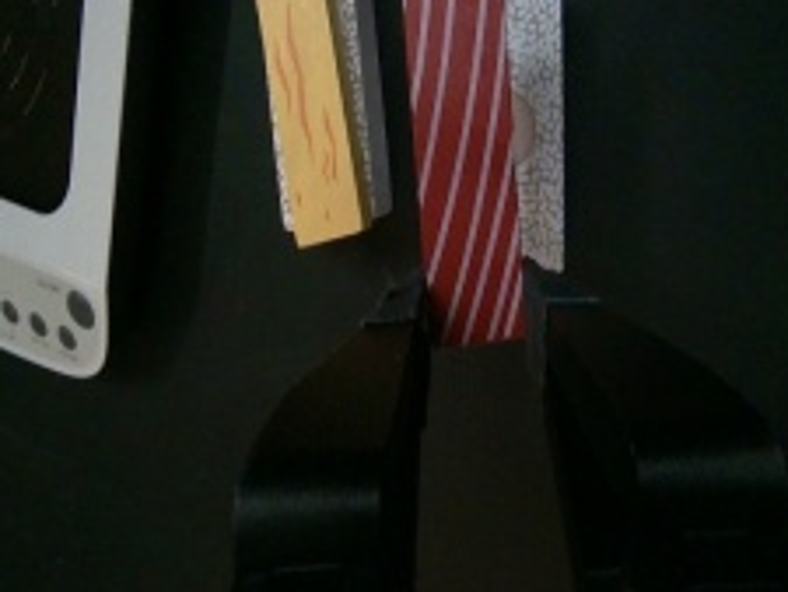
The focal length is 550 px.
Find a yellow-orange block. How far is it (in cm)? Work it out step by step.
Location: (309, 85)
Edges: (273, 96), (346, 84)
Size in pixels = √((346 − 273)² + (96 − 84)²) = 74 px
Real size ≈ 2.6 cm
Distance from the camera = focal length × real size / size in pixels = 550 × 2.6 / 74 = 19.3 cm
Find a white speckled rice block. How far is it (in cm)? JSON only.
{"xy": [534, 120], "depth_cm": 17.7}
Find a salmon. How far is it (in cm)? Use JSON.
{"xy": [460, 29], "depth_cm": 12.9}
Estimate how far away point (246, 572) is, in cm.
7.1
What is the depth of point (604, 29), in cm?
18.6
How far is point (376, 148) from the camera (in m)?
0.201
